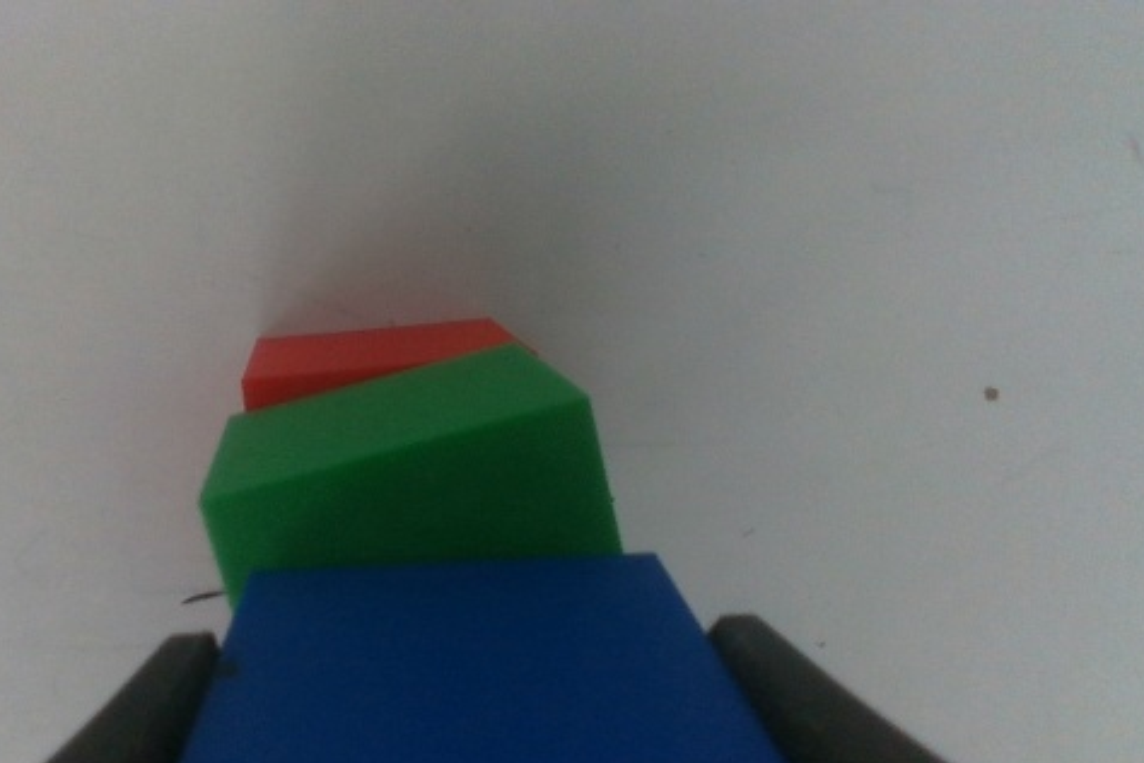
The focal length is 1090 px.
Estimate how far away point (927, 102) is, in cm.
22.5
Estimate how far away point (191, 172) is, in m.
0.212
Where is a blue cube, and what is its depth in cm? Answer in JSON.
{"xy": [479, 701], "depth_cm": 9.8}
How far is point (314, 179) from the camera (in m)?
0.215
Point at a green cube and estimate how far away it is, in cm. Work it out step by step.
Pixel: (404, 484)
Opposite edges: (202, 495), (597, 445)
Size in pixels = sqrt((597 - 202)^2 + (495 - 445)^2) = 398 px
True size ≈ 4.8 cm
Depth = focal length * true size / size in pixels = 1090 * 4.8 / 398 = 13.1 cm
